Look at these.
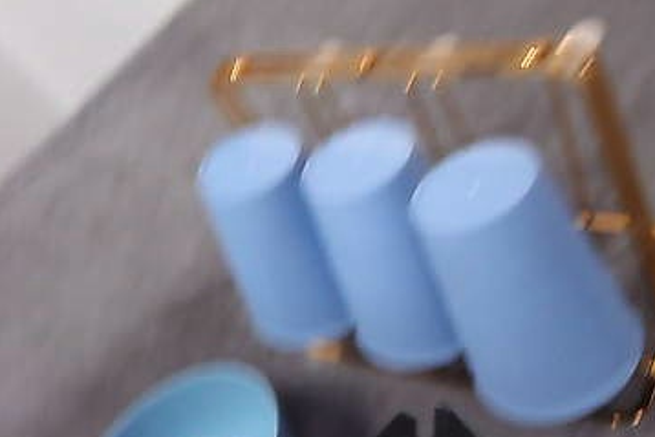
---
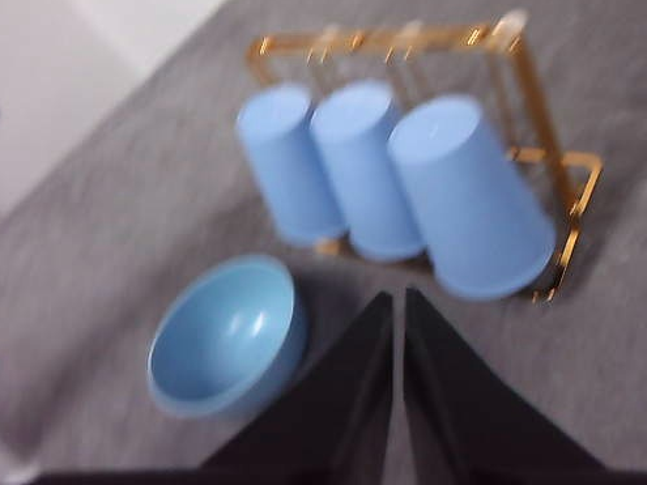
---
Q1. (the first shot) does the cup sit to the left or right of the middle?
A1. right

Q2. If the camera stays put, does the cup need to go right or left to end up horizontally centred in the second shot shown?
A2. left

